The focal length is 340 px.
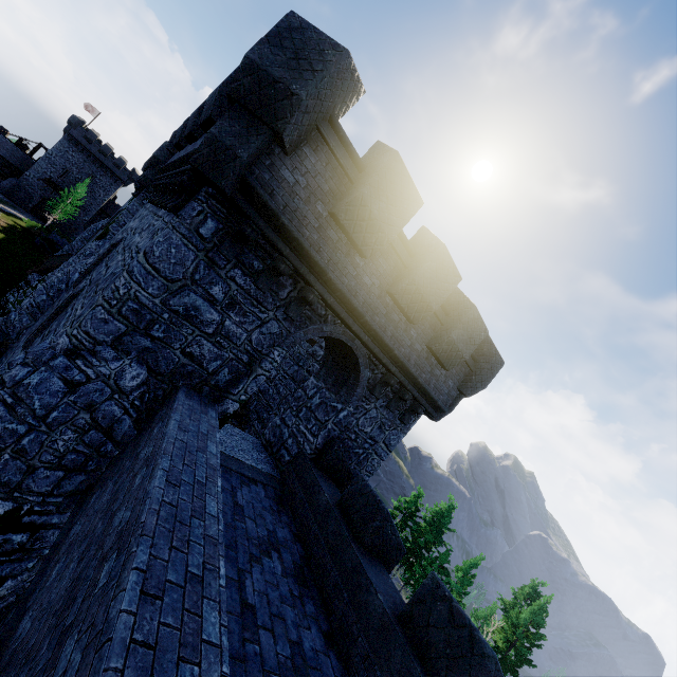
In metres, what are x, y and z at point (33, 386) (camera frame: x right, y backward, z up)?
(-5.10, -5.66, -0.80)

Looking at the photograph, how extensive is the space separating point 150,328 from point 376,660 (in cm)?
668

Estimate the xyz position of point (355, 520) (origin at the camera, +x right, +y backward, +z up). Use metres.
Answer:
(0.37, -7.21, -3.89)

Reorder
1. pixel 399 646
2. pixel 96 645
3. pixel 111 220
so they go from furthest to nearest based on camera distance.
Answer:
1. pixel 111 220
2. pixel 399 646
3. pixel 96 645

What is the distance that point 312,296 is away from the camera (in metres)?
7.77

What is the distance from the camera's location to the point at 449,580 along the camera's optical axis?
33125mm

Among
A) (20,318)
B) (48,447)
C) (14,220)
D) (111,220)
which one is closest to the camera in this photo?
(48,447)

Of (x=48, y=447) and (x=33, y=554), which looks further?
(x=33, y=554)

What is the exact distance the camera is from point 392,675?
472 centimetres

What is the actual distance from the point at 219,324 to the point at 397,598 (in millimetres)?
6219

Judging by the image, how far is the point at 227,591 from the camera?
4.79m

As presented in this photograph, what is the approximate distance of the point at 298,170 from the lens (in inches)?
256

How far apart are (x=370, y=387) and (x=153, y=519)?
7.50 metres

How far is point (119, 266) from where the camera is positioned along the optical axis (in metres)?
7.47

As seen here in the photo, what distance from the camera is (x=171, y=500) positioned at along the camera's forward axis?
150 inches

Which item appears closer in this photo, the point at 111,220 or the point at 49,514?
the point at 49,514

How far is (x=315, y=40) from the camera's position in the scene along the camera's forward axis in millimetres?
5730

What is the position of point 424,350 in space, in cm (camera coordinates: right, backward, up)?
(261, -1025, -37)

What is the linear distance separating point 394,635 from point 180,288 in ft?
22.5

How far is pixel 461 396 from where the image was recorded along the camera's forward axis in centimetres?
1200

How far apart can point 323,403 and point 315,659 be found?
246 inches

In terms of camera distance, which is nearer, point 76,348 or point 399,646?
point 399,646

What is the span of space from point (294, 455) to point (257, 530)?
3330mm
